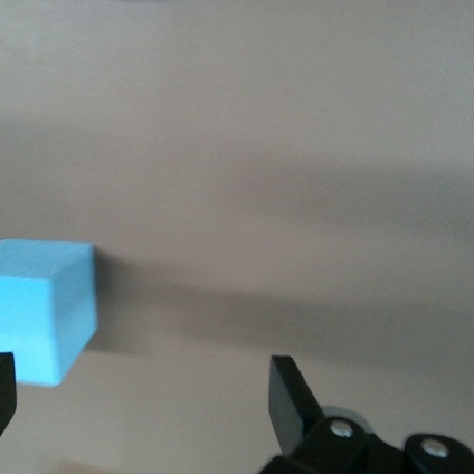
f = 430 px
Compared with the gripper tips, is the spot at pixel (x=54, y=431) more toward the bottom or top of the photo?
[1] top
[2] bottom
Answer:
2
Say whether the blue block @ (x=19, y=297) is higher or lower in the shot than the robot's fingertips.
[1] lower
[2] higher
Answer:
2
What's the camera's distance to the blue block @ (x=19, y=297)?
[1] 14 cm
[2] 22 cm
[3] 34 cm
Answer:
2
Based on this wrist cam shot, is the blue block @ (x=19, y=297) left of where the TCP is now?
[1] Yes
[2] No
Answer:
1
